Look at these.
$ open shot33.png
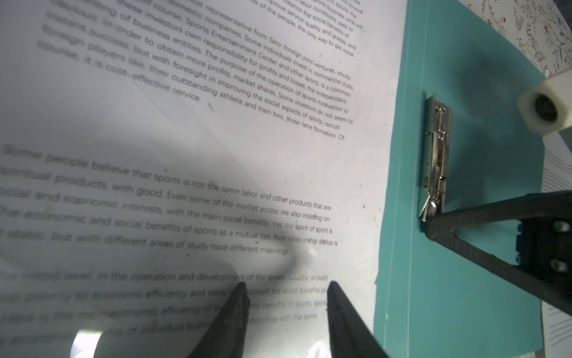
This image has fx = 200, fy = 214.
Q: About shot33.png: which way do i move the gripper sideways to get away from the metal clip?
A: Left.
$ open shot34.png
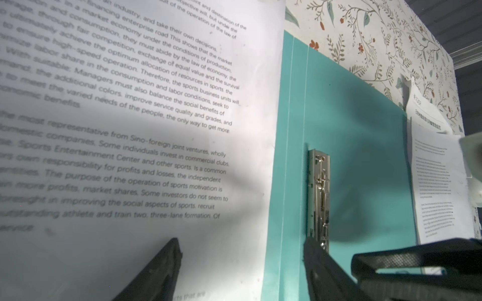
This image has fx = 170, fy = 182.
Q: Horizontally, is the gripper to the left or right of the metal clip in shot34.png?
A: Left.
